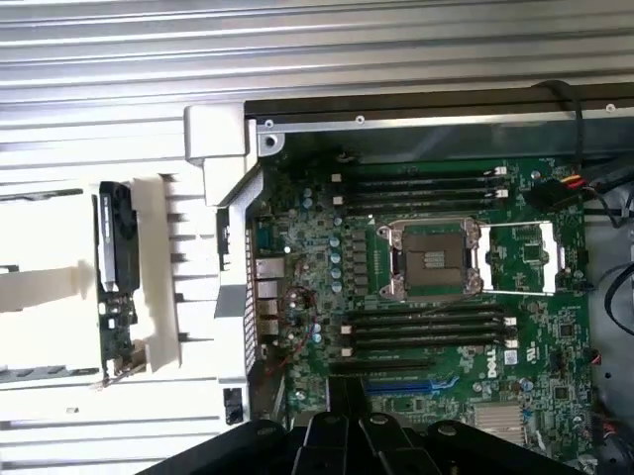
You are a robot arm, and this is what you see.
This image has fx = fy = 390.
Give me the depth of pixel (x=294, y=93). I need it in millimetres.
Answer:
It's roughly 383 mm from the lens.
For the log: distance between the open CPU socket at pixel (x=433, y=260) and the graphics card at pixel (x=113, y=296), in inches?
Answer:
Looks like 11.1 in.
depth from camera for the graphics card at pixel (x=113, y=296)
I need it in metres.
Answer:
Maybe 0.319 m.
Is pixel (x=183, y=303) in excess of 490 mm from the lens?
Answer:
No
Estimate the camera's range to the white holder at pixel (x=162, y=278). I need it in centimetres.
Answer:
Estimated at 38.2 cm.
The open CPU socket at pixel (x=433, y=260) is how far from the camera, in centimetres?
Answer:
The camera is 36.2 cm from the open CPU socket at pixel (x=433, y=260).
